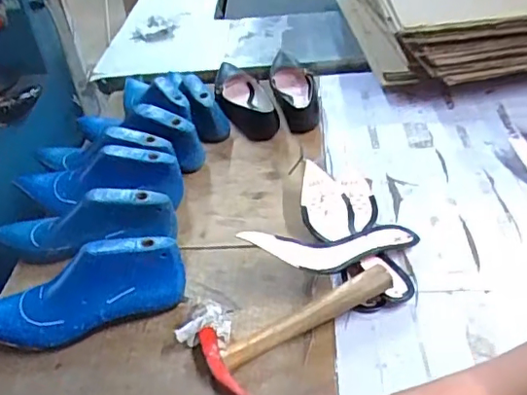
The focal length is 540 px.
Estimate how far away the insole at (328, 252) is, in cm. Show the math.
Endpoints: (240, 239), (413, 231)
Real span: about 21.3 cm
Span in pixels = sqrt((413 - 240)^2 + (239 - 231)^2) = 173 px
Distance from the camera = focal length * real span / span in pixels = 540 * 21.3 / 173 = 66.5 cm
